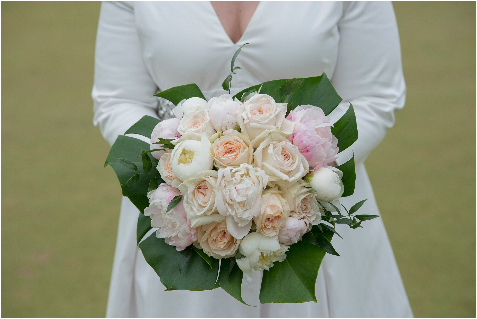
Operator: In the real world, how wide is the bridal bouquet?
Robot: 37.7 cm.
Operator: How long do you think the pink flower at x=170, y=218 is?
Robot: 10.0 cm.
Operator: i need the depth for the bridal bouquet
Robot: 89.5 cm.
